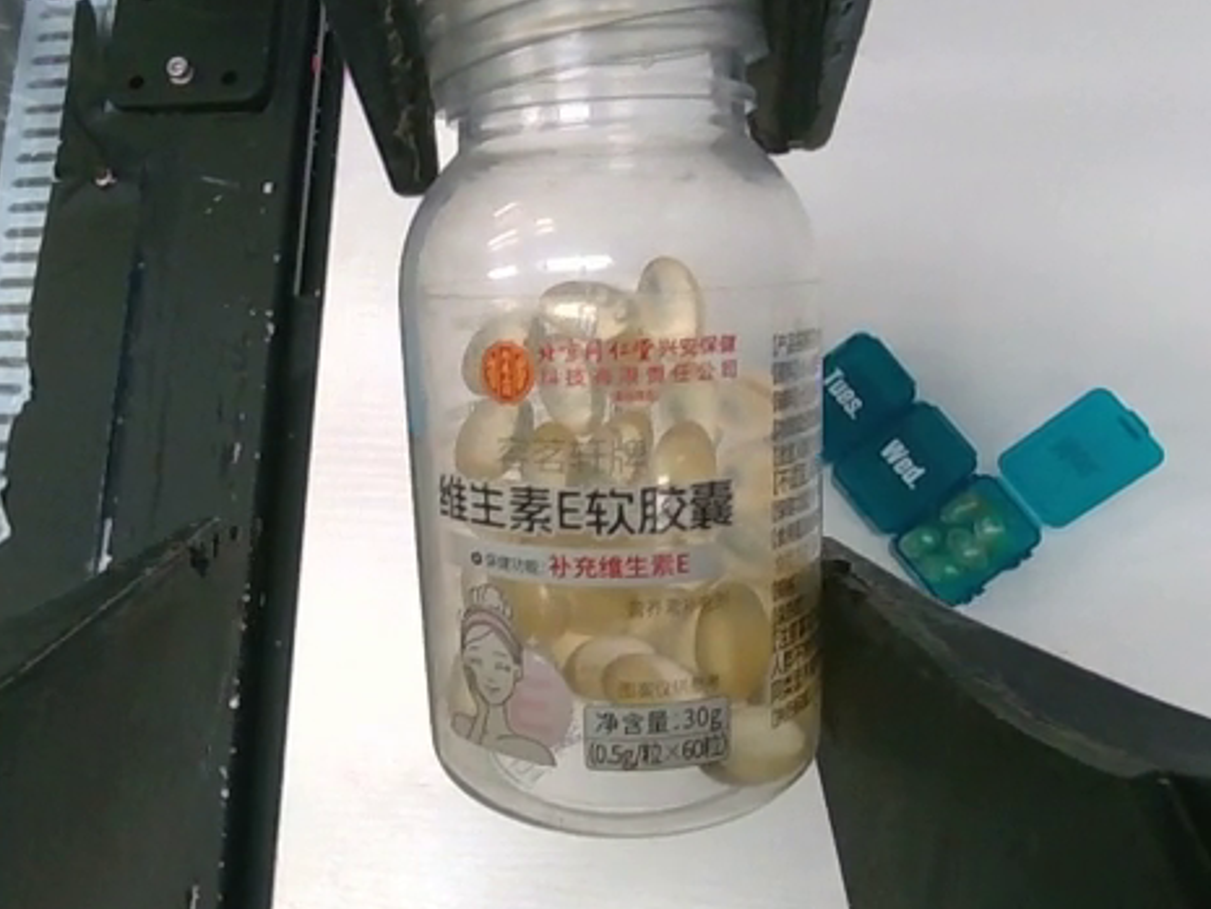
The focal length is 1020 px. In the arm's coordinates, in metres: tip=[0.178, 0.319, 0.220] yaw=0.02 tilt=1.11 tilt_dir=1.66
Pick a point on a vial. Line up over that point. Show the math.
Vial: pixel (613, 277)
Going straight down, the gripper lands at: (508, 554)
Error right in the image: about 0.018 m
Error up in the image: about 0.023 m
Image right, in the arm's axes = (cos(yaw), sin(yaw)) = (cos(0.02), sin(0.02)) = (1.000, 0.020)
Image up, in the arm's axes = (-sin(yaw), cos(yaw)) = (-0.020, 1.000)
Move = error right * image right + error up * image up = 0.018 * (1.000, 0.020) + 0.023 * (-0.020, 1.000) = (0.018, 0.023) m
New position = tip + move = (0.178, 0.319) + (0.018, 0.023) = (0.196, 0.342) m
Distance to move = sqrt(0.018^2 + 0.023^2) = 0.029 m
Lined up already (within 0.02 m)? 0.029 >= 0.02, so no
